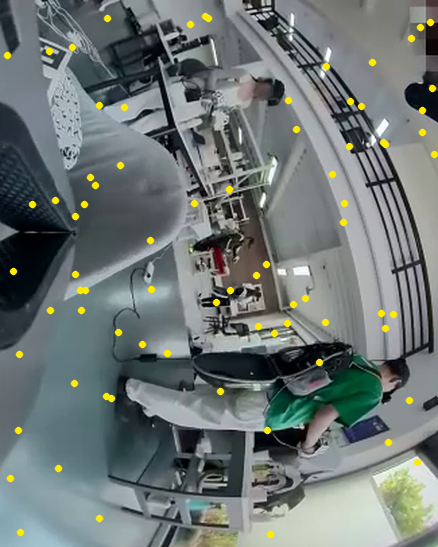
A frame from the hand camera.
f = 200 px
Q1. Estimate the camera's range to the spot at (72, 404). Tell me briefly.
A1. Depth: 0.77 m.

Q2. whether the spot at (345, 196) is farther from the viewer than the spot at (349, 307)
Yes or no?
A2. No.

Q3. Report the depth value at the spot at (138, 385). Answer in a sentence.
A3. The camera is 1.22 m from the spot at (138, 385).

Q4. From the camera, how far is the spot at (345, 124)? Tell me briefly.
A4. Approximately 2.83 m.

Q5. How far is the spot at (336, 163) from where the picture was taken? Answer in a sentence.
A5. I'd say 2.47 m.

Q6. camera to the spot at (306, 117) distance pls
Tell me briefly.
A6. About 2.50 m from the camera.

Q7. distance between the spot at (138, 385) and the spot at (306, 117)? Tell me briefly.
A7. Looks like 3.79 m.

